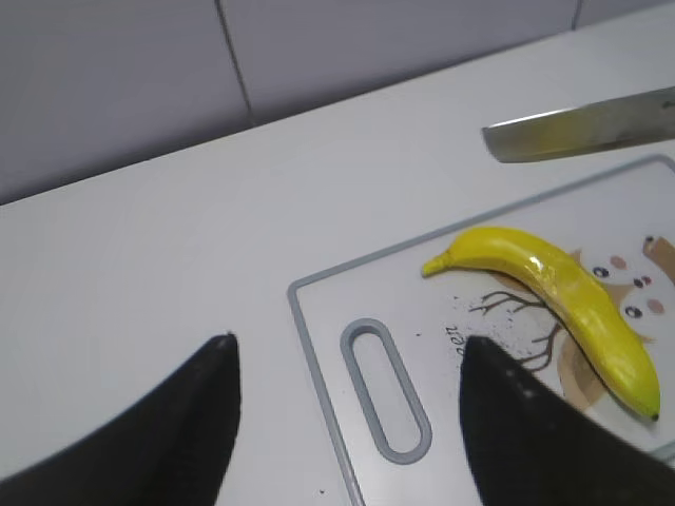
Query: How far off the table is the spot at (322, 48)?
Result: 6.0 cm
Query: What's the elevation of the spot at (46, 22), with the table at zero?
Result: 16.4 cm
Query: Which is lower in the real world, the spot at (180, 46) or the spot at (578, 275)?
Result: The spot at (578, 275)
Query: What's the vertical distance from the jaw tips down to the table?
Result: 26.6 cm
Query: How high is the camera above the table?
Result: 38.0 cm
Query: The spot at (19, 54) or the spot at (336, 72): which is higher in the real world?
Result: The spot at (19, 54)
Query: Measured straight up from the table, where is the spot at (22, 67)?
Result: 13.2 cm
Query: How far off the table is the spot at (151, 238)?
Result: 0.0 cm
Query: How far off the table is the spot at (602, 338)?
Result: 3.2 cm
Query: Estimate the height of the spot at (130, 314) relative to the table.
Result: 0.0 cm
